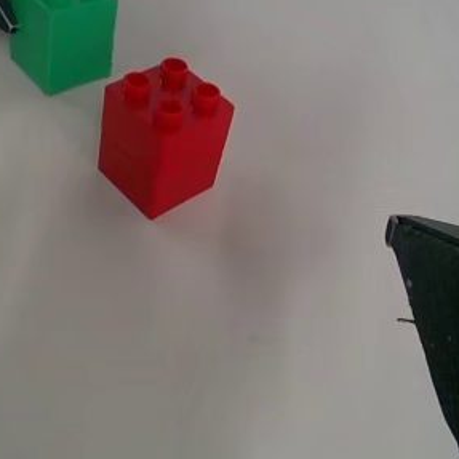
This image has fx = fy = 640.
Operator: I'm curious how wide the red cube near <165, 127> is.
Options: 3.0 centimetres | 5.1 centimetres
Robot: 5.1 centimetres
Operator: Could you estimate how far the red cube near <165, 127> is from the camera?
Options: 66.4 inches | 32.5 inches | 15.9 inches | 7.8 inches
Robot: 7.8 inches
